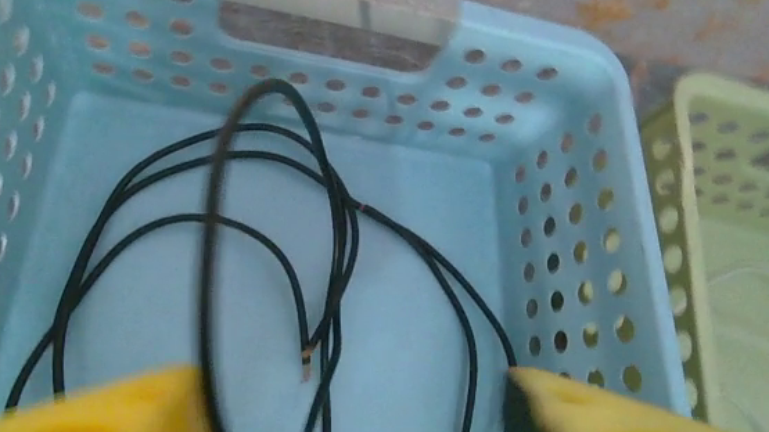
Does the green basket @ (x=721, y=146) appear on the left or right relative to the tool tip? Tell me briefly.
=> Easy: right.
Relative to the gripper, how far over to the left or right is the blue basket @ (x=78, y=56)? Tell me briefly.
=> Best guess: 10.1 cm left.
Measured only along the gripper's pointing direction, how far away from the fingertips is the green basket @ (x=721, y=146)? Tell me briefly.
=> Around 14.7 cm to go.
